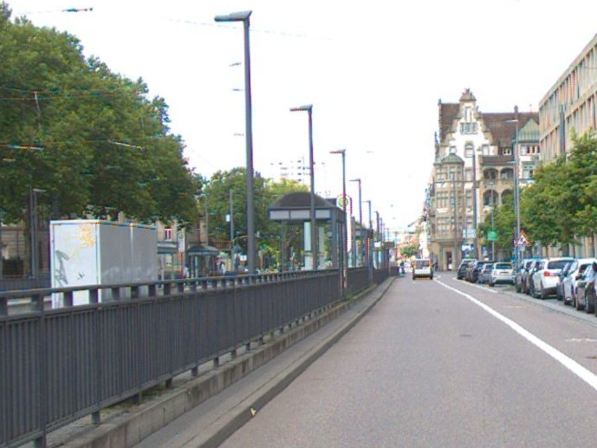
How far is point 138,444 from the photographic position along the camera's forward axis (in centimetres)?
1042

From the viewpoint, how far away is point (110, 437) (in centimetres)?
991

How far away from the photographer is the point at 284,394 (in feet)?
51.9

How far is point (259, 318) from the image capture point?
64.3 ft

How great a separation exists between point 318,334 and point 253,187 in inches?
297

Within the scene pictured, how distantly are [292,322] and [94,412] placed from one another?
1396cm

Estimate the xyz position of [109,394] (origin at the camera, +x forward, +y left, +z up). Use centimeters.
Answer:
(1049, 136, -119)

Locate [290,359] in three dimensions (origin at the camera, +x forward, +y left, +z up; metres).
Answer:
(20.41, 0.11, -1.86)

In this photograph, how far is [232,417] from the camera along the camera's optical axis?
1239cm

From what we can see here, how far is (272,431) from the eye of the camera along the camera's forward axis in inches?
483

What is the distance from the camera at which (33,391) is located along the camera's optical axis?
28.3 ft

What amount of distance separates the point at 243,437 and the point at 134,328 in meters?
1.26

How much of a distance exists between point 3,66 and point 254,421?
5827 cm

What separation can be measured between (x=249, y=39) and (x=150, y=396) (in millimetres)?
10055

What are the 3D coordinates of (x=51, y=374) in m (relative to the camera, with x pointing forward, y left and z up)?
(8.99, 1.52, -0.90)

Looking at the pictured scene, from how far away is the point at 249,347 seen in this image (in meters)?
19.0

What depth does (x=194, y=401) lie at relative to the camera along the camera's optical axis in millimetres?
13324
